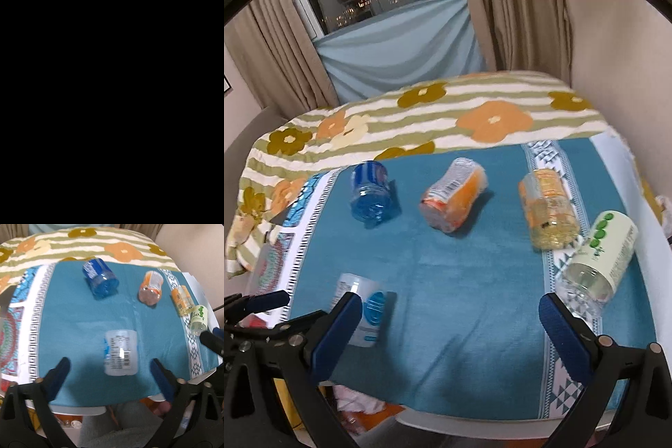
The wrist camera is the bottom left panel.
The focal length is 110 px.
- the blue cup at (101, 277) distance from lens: 194 mm
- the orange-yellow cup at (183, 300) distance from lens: 241 mm
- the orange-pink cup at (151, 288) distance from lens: 212 mm
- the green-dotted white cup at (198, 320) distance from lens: 232 mm
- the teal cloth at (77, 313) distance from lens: 227 mm
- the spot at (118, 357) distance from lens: 162 mm
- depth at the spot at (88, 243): 543 mm
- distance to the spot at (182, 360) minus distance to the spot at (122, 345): 78 mm
